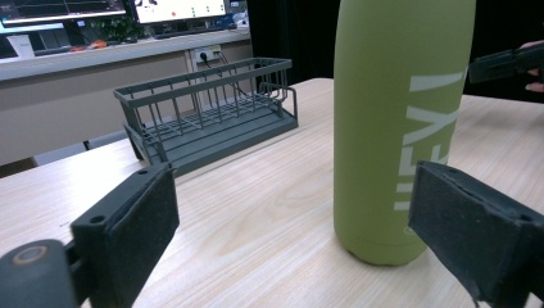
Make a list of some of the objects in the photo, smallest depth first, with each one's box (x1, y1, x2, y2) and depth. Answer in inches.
1. green water bottle: [334, 0, 476, 266]; 5.1 in
2. white paper cup: [8, 35, 35, 59]; 49.4 in
3. white power outlet: [194, 45, 221, 63]; 66.8 in

